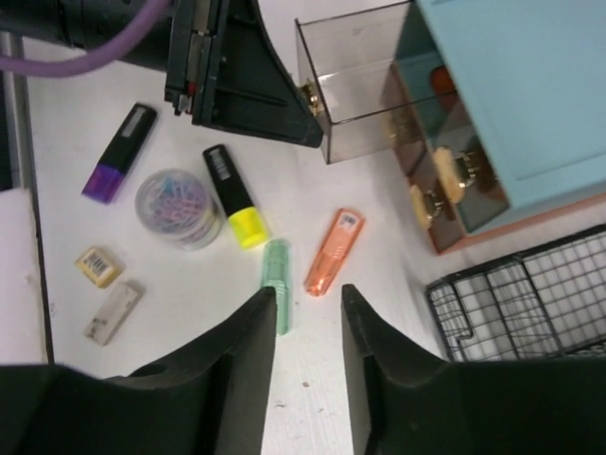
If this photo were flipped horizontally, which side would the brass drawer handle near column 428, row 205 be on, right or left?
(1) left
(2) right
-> (1)
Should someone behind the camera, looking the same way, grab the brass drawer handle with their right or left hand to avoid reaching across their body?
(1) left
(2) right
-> (2)
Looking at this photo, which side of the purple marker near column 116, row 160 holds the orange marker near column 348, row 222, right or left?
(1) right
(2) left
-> (1)
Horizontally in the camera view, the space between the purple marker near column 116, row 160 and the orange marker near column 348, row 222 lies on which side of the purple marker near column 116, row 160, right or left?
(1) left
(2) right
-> (2)
